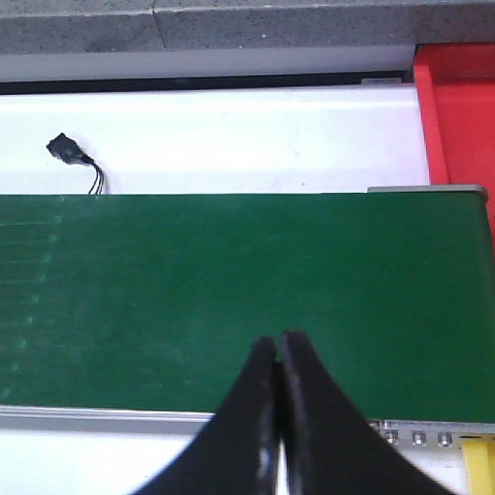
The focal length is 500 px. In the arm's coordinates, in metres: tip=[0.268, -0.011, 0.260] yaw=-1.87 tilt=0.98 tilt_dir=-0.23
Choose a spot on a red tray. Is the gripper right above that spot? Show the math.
Red tray: pixel (474, 114)
Where the gripper would land: (323, 492)
Error right in the image ≈ 0.154 m
Error up in the image ≈ 0.300 m
Image right, in the arm's axes = (cos(yaw), sin(yaw)) = (cos(-1.87), sin(-1.87)) = (-0.295, -0.956)
Image up, in the arm's axes = (-sin(yaw), cos(yaw)) = (0.956, -0.295)
Move = error right × image right + error up × image up = 0.154 × (-0.295, -0.956) + 0.300 × (0.956, -0.295) = (0.241, -0.236) m
Goal = tip + move = (0.268, -0.011) + (0.241, -0.236) = (0.509, -0.247) m
Length of the move = √(0.241² + (-0.236)²) = 0.337 m
Lined up (within 0.02 m)? 0.337 ≥ 0.02, so no
